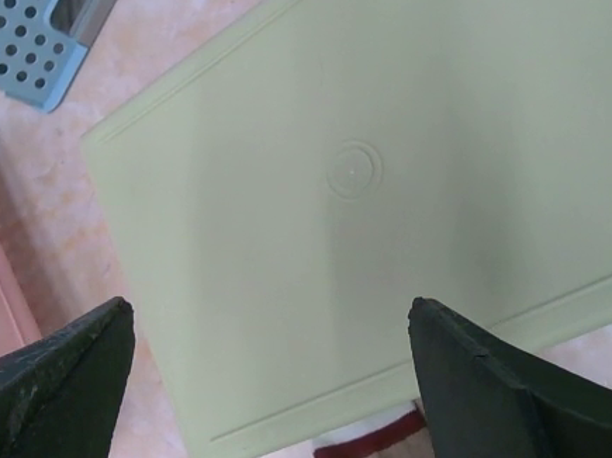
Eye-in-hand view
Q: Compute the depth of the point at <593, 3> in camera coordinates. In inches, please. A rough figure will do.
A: About 8 inches from the camera.
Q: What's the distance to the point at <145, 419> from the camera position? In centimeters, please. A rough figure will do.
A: 37 centimeters or so.
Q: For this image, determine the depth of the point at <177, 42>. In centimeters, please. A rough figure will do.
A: Somewhere near 37 centimeters.
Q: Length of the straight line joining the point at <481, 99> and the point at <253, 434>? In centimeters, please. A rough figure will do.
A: Roughly 17 centimeters.
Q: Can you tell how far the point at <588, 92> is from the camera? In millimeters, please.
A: 200 millimeters.
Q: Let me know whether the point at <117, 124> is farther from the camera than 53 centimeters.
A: no
